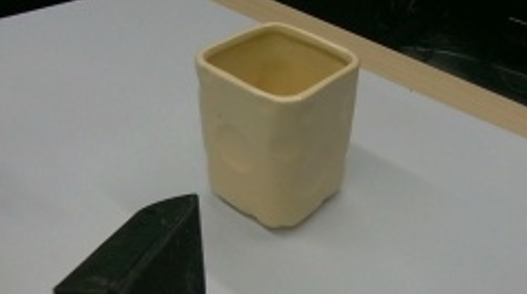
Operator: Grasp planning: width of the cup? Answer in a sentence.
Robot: The real-world width of the cup is close to 9.5 cm.
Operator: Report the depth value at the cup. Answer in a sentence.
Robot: The distance between the lens and the cup is 34.7 cm.
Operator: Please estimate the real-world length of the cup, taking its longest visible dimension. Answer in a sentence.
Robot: The overall length of the cup works out to 13.8 cm.
